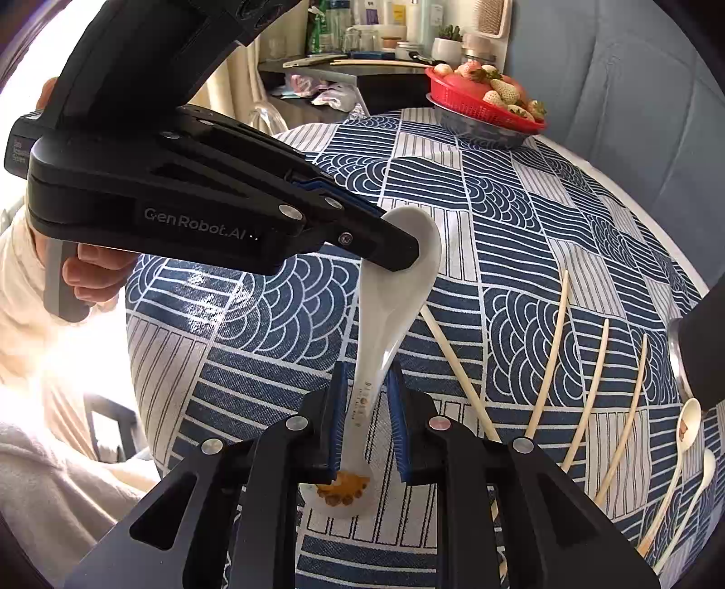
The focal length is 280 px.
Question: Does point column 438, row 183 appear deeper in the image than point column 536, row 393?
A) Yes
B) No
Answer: A)

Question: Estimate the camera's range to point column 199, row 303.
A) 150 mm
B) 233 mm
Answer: A)

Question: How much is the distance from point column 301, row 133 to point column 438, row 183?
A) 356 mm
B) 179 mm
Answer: B)

